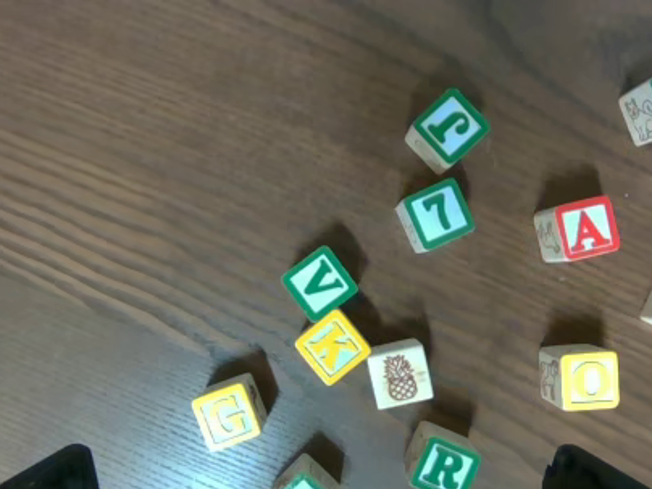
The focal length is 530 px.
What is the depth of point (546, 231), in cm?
28.8
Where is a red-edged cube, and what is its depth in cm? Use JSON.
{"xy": [576, 226], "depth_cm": 27.1}
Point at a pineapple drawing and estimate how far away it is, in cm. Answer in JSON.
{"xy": [401, 380], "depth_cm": 27.5}
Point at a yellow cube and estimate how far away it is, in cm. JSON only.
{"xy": [333, 347], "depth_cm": 27.6}
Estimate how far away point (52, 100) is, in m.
0.306
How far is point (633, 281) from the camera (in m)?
0.300
